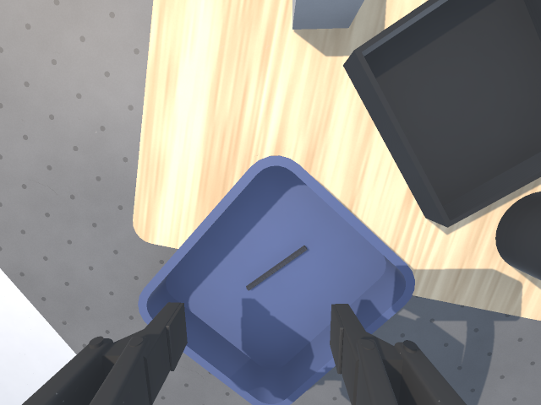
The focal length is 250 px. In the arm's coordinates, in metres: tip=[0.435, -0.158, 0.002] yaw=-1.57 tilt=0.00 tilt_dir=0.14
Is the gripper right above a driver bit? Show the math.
Driver bit: at (276, 267)
Where the gripper would land: (262, 279)
Error right in the picture ≈ 0.009 m
Error up in the picture ≈ 0.008 m
Picture right, in the arm's axes = (cos(yaw), sin(yaw)) = (cos(-1.57), sin(-1.57)) = (0.001, -1.000)
Picture up, in the arm's axes = (-sin(yaw), cos(yaw)) = (1.000, 0.001)
Move = error right * picture right + error up * picture up = 0.009 * (0.001, -1.000) + 0.008 * (1.000, 0.001) = (0.008, -0.009) m
New position = tip + move = (0.435, -0.158) + (0.008, -0.009) = (0.443, -0.167) m
Distance to move = sqrt(0.008^2 + (-0.009)^2) = 0.012 m
Lined up (within 0.02 m)? 0.012 < 0.02, so yes
